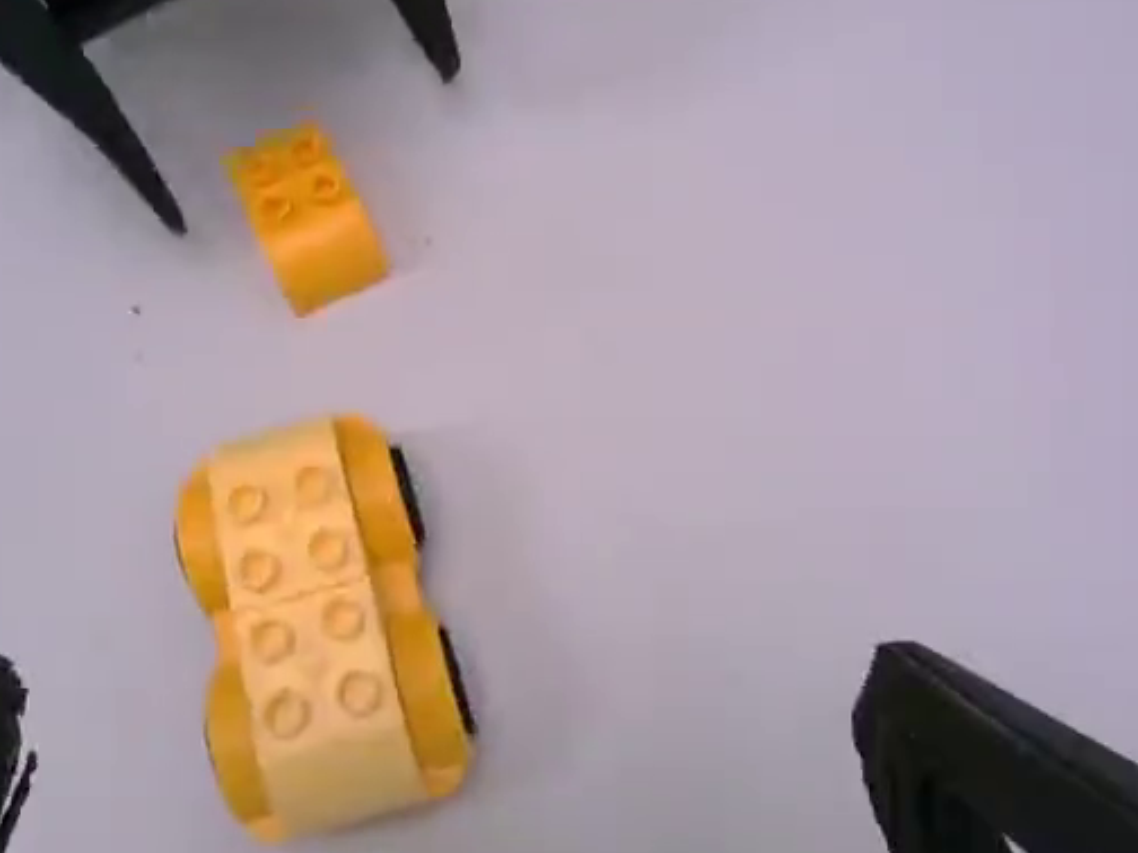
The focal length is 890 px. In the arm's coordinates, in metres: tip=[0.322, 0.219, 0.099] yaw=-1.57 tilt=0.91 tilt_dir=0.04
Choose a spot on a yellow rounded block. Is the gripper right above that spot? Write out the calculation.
Yellow rounded block: pixel (317, 238)
Spot straight below the gripper: (475, 754)
Error right in the image ≈ -0.044 m
Error up in the image ≈ 0.139 m
Image right, in the arm's axes = (cos(yaw), sin(yaw)) = (cos(-1.57), sin(-1.57)) = (0.001, -1.000)
Image up, in the arm's axes = (-sin(yaw), cos(yaw)) = (1.000, 0.001)
Move = error right × image right + error up × image up = -0.044 × (0.001, -1.000) + 0.139 × (1.000, 0.001) = (0.139, 0.044) m
Target = tip + move = (0.322, 0.219) + (0.139, 0.044) = (0.461, 0.263) m
Length of the move = √(0.139² + 0.044²) = 0.146 m
Lined up (within 0.02 m)? 0.146 ≥ 0.02, so no
